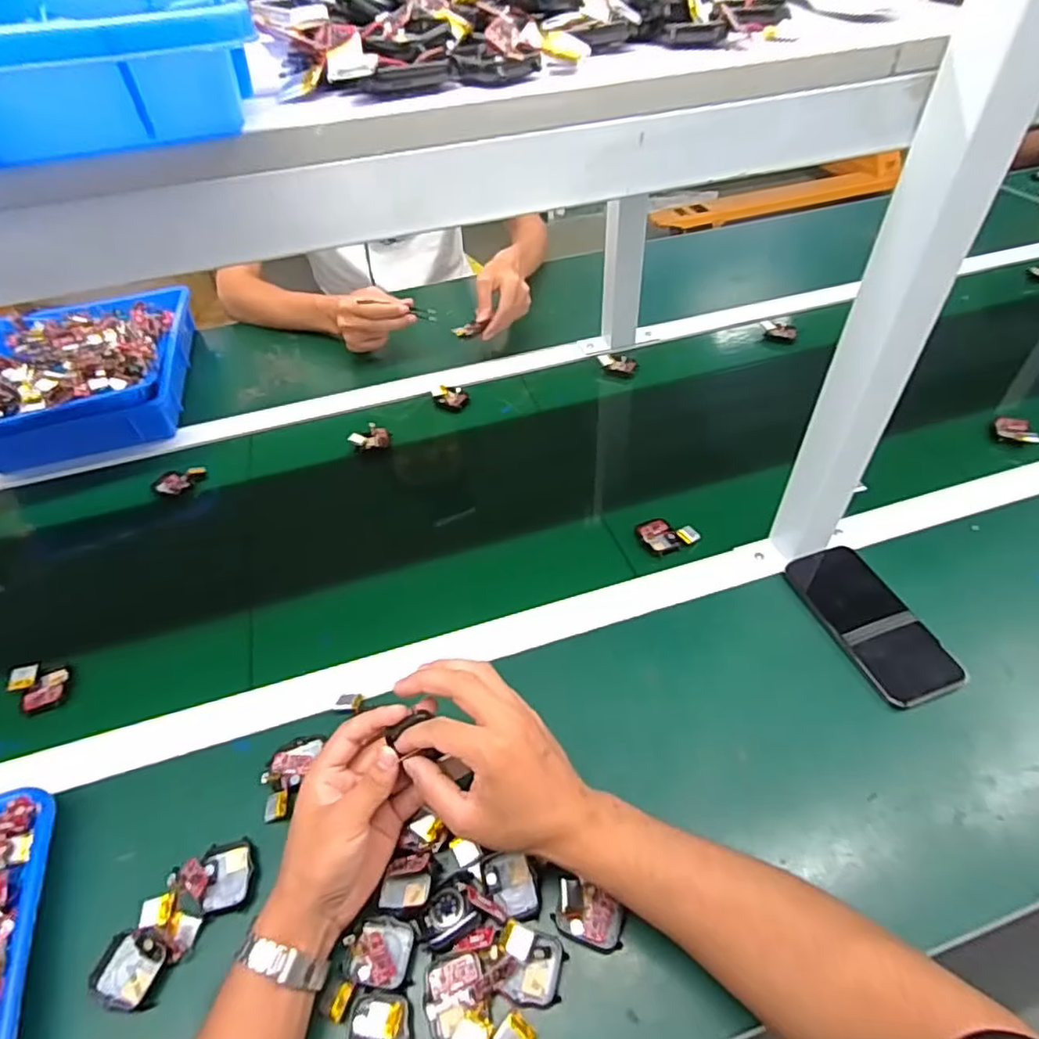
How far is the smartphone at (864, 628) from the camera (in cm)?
56.2
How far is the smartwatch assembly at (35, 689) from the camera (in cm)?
55.5
